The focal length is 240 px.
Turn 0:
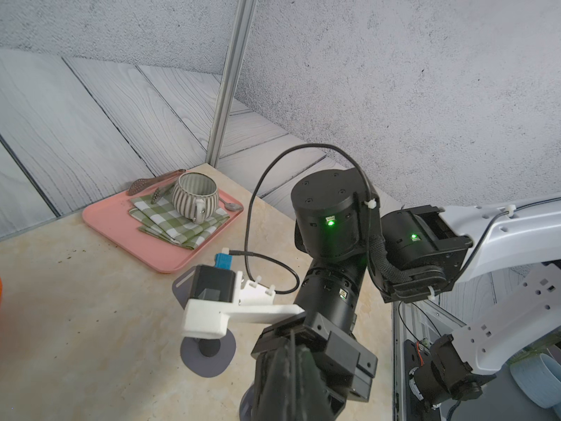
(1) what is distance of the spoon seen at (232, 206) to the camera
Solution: The scene depth at the spoon seen at (232, 206) is 64.0 centimetres.
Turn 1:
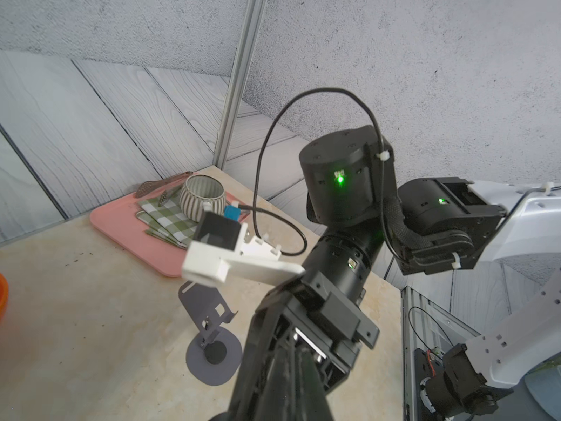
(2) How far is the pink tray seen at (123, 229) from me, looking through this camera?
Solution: Relative to the camera, the pink tray seen at (123, 229) sits at a depth of 45.2 centimetres.
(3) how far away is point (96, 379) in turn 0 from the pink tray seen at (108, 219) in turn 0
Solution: Between the pink tray seen at (108, 219) in turn 0 and point (96, 379) in turn 0, the distance is 27.0 centimetres.
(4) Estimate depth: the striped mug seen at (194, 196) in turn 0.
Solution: Looking through the camera, the striped mug seen at (194, 196) in turn 0 is about 50.4 centimetres away.
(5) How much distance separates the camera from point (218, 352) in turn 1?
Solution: The distance from the camera to point (218, 352) in turn 1 is 36.2 centimetres.
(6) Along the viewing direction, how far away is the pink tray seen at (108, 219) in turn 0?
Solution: The pink tray seen at (108, 219) in turn 0 appears at a camera distance of 46.4 centimetres.
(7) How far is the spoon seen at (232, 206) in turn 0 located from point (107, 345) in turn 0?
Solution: The spoon seen at (232, 206) in turn 0 and point (107, 345) in turn 0 sit about 38.2 centimetres from each other.
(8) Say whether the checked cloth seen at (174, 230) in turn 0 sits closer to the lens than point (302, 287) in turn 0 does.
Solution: no
